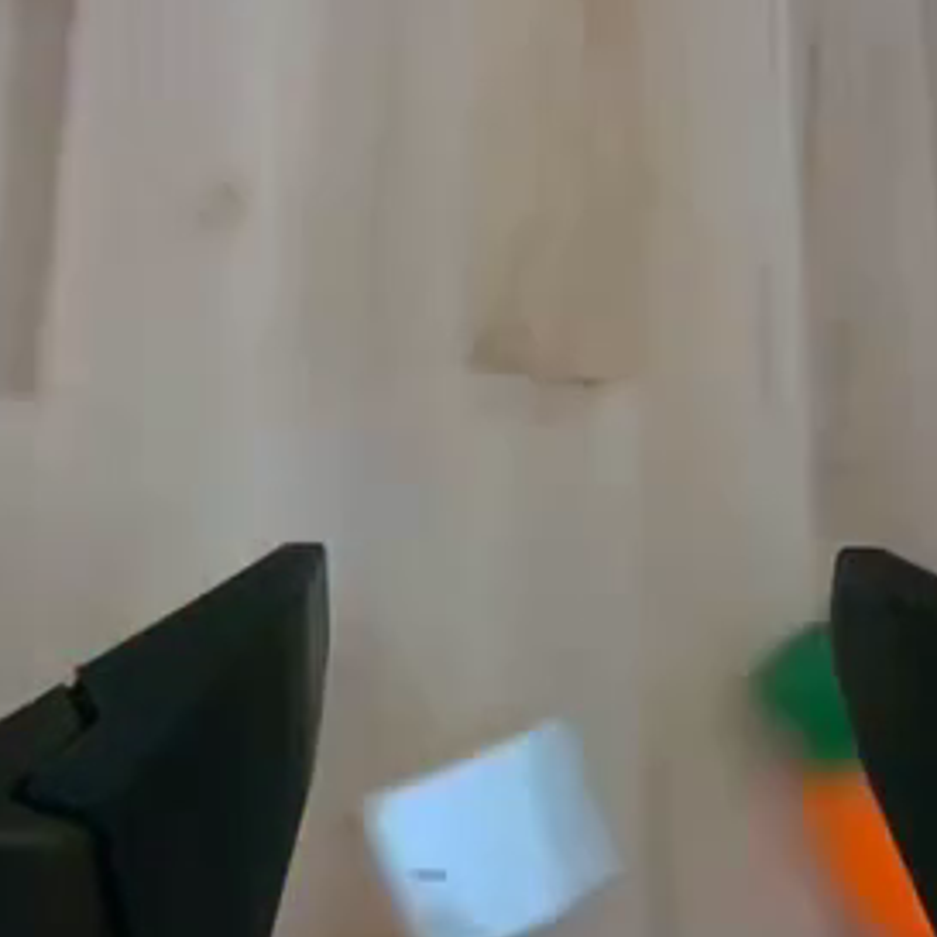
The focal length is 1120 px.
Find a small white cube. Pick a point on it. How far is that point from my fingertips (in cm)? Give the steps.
Where the fingertips would meet: at (587, 593), depth ≈ 11.0 cm
Small white cube: at (492, 825), depth ≈ 27.0 cm
Ahead = object depth - fingertip depth = 27.0 - 11.0 = 16.0 cm
Right of the fingertips ≈ -0.8 cm
Down from the fingertips ≈ 8.5 cm
Total distance = sqrt(ahead^2 + right^2 + down^2) = sqrt(16.0^2 + (-0.8)^2 + 8.5^2) = 18.1 cm
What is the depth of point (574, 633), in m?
0.29
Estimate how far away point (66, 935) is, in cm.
5.4
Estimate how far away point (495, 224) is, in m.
0.32
